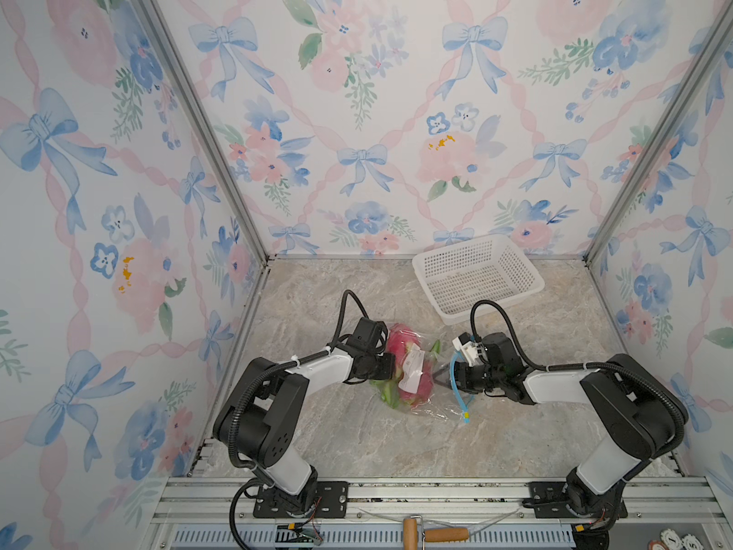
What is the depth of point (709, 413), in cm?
77.8
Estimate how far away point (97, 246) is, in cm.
58.0
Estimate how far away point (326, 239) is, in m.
1.20
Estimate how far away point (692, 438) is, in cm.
82.5
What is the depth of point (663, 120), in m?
0.87
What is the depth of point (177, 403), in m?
0.81
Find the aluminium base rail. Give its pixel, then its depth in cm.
(349, 515), 74.4 cm
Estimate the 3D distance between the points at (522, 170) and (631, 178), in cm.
31.5
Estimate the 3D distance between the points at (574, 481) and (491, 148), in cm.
82.8
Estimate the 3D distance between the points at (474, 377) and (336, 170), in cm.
69.8
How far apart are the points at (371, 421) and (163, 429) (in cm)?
46.5
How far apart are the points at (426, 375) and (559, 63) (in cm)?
80.1
